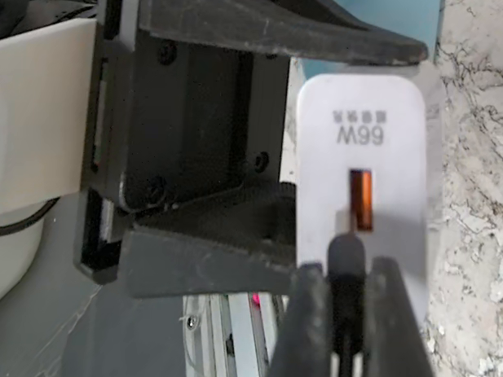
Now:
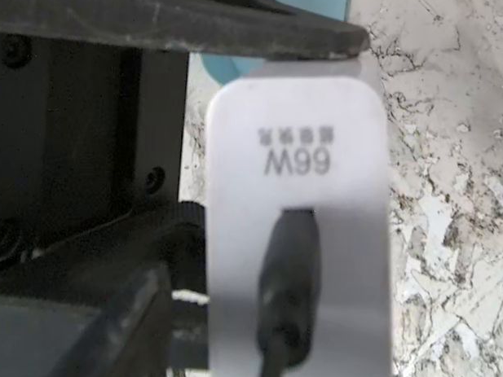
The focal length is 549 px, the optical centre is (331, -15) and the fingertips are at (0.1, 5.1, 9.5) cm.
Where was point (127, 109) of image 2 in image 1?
[241, 101]
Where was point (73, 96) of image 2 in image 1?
[204, 88]
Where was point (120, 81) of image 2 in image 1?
[237, 79]
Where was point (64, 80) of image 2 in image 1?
[198, 76]
